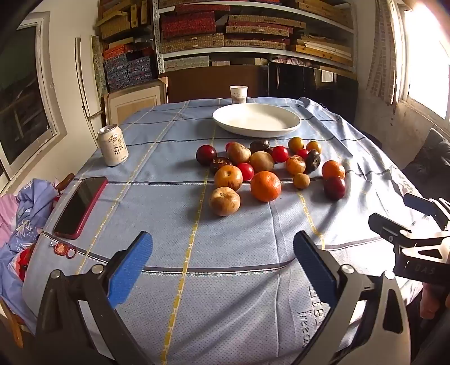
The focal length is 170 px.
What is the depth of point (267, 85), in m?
1.28
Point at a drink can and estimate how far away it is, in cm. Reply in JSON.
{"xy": [110, 138], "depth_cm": 31.6}
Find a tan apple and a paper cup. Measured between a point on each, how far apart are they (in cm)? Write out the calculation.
Tan apple: pixel (224, 200), depth ≈ 22.1 cm
Paper cup: pixel (238, 91), depth ≈ 60.0 cm
Offset across the image ≈ 38.6 cm
Depth offset = 60.0 - 22.1 = 37.9 cm
Straight-line distance = √(offset across the image² + depth offset²) = √(38.6² + 37.9²) = 54.1 cm
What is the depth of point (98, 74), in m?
1.08
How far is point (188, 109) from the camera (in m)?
0.66
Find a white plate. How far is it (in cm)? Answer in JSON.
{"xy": [260, 121], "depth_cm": 50.6}
